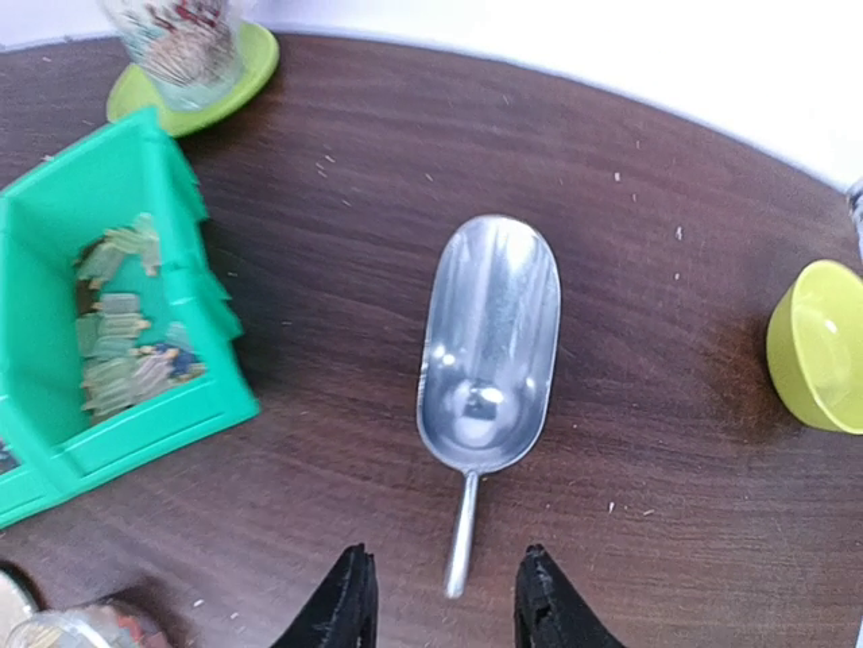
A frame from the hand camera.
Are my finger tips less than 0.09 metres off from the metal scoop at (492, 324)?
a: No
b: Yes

a

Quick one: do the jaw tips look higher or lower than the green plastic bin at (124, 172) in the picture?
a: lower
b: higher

a

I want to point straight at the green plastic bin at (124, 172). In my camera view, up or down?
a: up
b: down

a

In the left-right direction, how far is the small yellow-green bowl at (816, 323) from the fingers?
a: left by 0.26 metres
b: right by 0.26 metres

b

